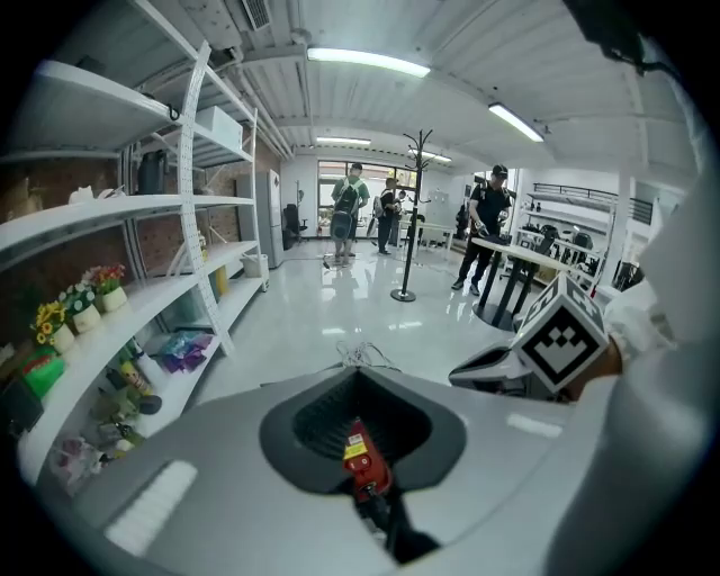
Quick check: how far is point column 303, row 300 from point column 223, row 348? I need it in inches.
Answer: 34.0 inches
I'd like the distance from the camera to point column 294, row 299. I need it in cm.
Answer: 165.0 centimeters
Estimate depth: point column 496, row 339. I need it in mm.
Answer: 1190 millimeters
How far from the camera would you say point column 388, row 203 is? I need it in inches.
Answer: 118.5 inches
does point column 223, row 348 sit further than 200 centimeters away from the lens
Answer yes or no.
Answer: no
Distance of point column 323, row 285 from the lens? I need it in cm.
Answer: 201.3 centimeters
